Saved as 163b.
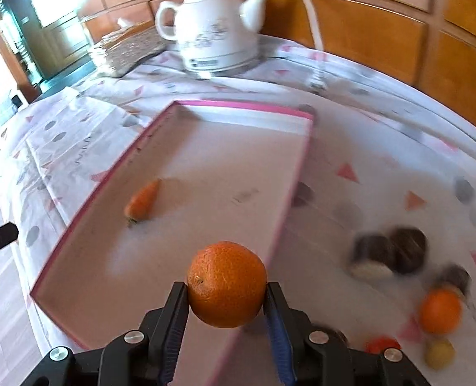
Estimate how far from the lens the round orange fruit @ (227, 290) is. 3.8 inches
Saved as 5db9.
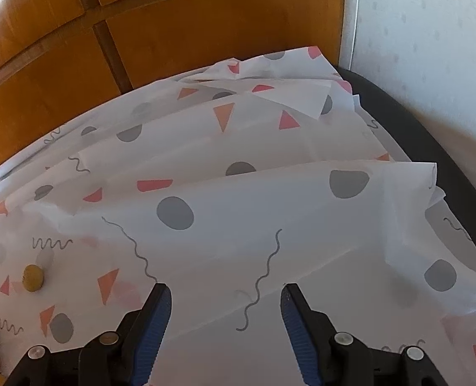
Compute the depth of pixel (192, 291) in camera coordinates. 7.3 inches
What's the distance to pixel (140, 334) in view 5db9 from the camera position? 2.9 inches
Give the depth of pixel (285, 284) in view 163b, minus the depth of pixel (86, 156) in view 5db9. -2.3 inches
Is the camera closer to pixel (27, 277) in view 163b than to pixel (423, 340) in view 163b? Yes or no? no
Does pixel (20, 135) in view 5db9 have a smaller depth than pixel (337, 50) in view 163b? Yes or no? yes
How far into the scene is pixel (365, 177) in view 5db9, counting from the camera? 6.6 inches
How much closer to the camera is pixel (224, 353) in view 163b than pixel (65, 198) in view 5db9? 4.0 inches
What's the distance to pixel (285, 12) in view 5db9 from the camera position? 12.7 inches
